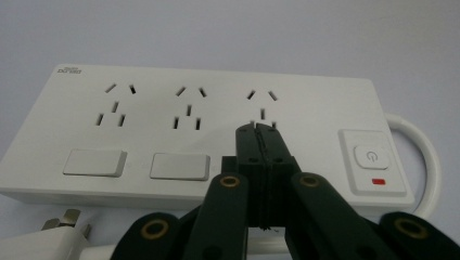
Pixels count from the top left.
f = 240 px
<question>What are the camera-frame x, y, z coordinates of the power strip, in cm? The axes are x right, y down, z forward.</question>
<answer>(-5.9, 0.6, 13.0)</answer>
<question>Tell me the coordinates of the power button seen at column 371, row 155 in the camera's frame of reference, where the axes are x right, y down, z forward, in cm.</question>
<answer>(7.8, 1.4, 12.9)</answer>
